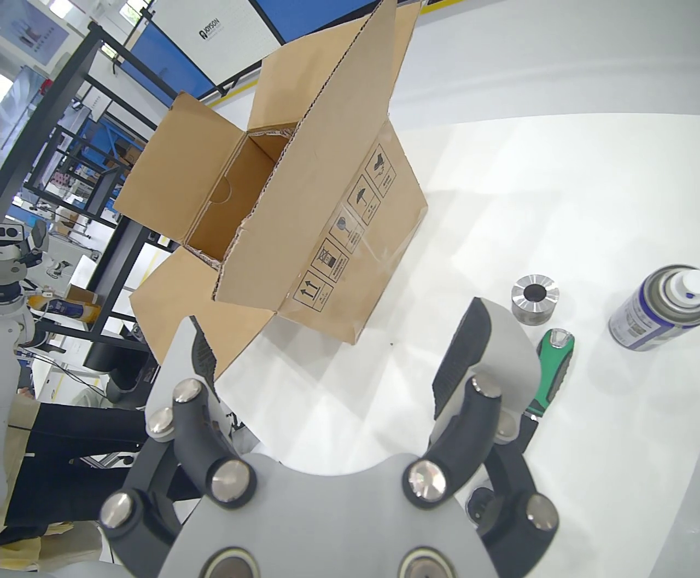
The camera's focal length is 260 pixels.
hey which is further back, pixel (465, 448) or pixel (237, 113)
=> Pixel (237, 113).
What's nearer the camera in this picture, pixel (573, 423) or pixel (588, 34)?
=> Pixel (573, 423).
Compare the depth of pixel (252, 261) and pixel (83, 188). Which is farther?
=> Pixel (83, 188).
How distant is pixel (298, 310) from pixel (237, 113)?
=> About 131.2 inches.
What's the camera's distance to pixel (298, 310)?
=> About 11.8 inches.
